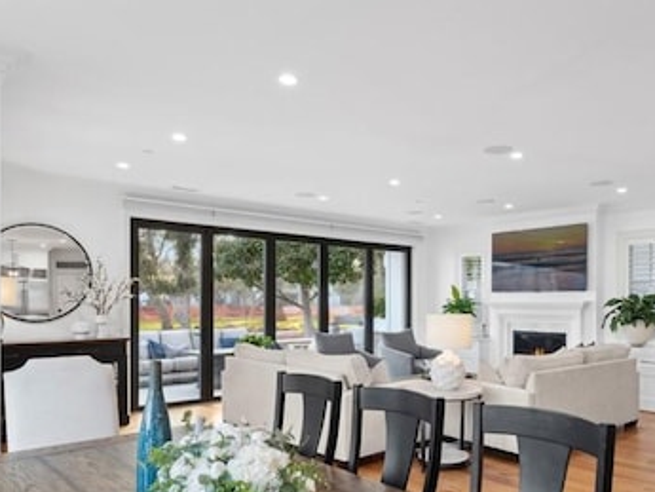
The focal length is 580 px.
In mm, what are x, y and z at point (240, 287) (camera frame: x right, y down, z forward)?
(-1100, 575, 7895)

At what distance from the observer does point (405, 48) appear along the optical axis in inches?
120

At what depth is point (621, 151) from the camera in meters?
4.72

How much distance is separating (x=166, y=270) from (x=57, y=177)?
1.49m

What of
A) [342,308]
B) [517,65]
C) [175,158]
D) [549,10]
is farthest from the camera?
[342,308]

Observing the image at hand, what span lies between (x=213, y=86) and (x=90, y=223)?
3.53m

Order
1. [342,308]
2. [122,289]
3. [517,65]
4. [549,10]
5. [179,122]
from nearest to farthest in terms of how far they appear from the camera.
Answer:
1. [549,10]
2. [517,65]
3. [179,122]
4. [122,289]
5. [342,308]

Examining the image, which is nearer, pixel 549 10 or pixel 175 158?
pixel 549 10

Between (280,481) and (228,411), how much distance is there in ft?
15.3

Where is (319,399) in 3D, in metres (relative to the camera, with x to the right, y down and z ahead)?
(-0.02, 0.62, 2.33)

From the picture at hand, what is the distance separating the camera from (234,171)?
6010 millimetres

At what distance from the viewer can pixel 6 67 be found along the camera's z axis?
11.2ft

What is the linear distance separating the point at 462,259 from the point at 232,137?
5.54 metres

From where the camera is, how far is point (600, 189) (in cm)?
628

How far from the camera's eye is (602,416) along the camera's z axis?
16.1ft

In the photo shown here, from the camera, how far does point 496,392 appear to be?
14.3ft

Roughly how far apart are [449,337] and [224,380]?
97.7 inches

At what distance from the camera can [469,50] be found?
9.88 ft

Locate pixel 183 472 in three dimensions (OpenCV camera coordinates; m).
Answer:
(-0.33, 0.53, 1.38)

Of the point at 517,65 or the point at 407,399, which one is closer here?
the point at 407,399

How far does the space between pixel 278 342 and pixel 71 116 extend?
4.38 metres

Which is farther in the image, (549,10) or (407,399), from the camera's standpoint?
(549,10)

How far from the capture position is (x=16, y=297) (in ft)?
20.3
